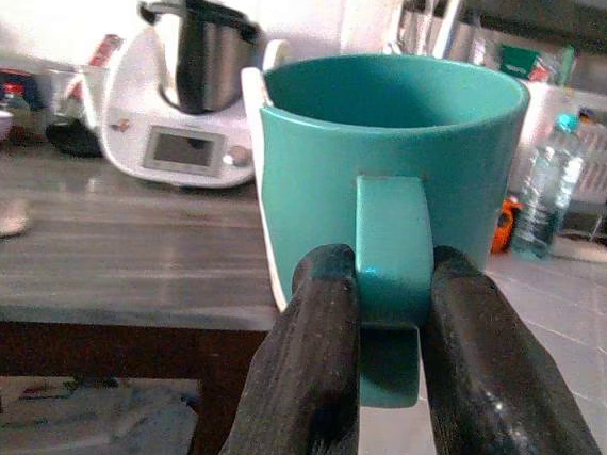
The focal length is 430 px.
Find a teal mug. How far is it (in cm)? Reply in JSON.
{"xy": [384, 152], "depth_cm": 9.7}
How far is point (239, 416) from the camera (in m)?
0.060
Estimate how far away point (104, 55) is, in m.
0.844
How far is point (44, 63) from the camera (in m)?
0.845
